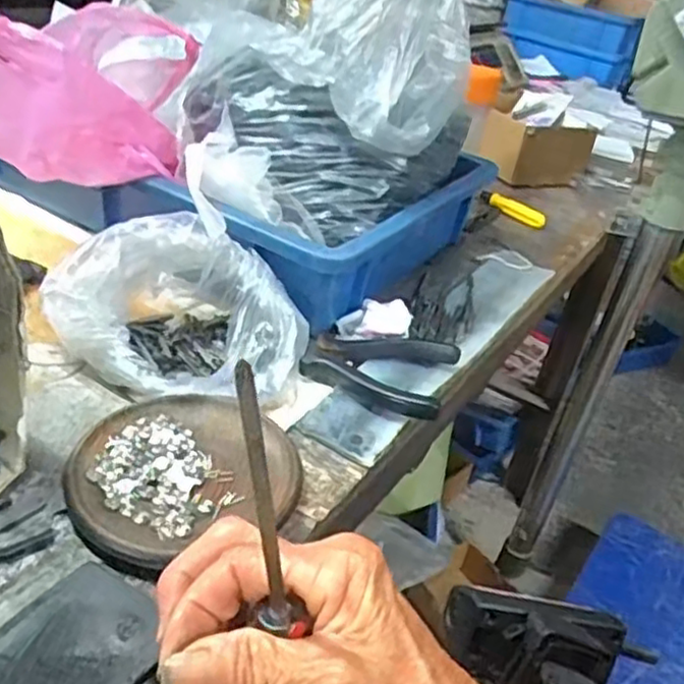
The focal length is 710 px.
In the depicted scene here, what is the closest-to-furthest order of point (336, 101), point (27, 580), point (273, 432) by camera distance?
point (27, 580)
point (273, 432)
point (336, 101)

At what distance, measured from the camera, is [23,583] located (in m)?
0.304

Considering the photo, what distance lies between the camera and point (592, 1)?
150.4 centimetres

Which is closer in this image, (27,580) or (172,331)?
(27,580)

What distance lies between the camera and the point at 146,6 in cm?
61.2

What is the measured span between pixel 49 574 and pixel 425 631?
0.565 feet

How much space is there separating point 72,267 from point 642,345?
1641mm

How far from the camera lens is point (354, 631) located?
228 millimetres

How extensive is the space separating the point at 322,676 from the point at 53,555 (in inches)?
6.44

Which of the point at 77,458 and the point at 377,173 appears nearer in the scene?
the point at 77,458

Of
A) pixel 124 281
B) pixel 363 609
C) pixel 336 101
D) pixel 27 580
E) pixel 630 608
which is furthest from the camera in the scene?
pixel 630 608

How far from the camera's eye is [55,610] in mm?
286

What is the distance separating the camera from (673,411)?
1652mm

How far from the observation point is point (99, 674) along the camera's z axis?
26.7cm

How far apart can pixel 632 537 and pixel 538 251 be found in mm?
655

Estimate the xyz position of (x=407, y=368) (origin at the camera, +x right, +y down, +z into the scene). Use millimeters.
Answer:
(44, 18, 476)

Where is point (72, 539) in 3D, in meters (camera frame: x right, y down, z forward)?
(-0.124, 0.091, 0.327)

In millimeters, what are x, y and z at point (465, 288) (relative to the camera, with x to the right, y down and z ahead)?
(100, -43, 574)

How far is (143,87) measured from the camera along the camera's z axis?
0.572 meters

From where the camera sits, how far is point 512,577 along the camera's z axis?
1078mm

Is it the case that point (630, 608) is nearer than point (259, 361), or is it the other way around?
point (259, 361)

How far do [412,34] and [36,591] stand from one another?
410 mm

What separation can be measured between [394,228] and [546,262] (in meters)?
0.237
